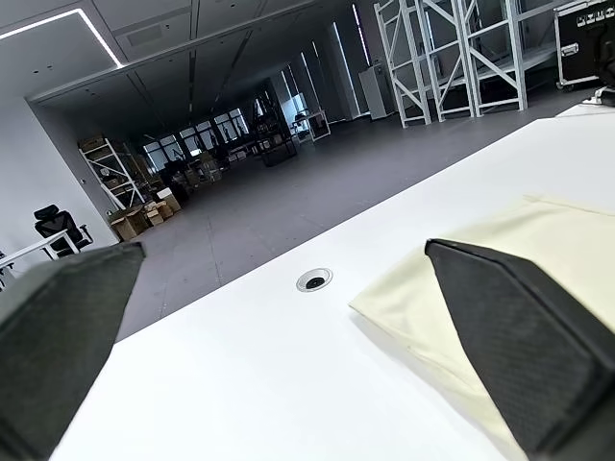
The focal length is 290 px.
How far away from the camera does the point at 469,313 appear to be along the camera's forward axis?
0.08 m

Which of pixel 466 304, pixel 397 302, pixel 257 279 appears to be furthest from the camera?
pixel 257 279

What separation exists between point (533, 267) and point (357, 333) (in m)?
0.29

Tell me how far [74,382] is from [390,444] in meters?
0.23

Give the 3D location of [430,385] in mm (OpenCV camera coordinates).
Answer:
(106, 121, 247)

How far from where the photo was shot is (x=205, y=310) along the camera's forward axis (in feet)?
1.79

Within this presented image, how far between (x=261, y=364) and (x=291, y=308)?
105mm

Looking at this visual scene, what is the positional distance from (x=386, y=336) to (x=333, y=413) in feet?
0.33

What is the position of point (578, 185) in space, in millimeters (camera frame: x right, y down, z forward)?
(422, -88, 448)

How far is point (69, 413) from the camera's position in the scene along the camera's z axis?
0.198ft

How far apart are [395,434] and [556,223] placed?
14.04 inches

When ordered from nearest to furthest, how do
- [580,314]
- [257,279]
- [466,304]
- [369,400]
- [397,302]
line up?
[580,314] → [466,304] → [369,400] → [397,302] → [257,279]

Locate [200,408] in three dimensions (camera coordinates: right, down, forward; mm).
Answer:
(-117, 183, 321)

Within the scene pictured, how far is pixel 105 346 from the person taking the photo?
7.5cm

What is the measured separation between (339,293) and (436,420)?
8.77 inches

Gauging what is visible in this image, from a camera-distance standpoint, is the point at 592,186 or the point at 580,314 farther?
the point at 592,186

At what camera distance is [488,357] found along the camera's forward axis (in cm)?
6.9

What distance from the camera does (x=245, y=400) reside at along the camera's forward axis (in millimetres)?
308

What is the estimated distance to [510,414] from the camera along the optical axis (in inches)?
2.41

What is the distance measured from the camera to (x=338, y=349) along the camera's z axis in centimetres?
32.7

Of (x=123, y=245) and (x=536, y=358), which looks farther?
(x=123, y=245)

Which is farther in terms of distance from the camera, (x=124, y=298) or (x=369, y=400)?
(x=369, y=400)

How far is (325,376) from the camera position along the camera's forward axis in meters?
0.30
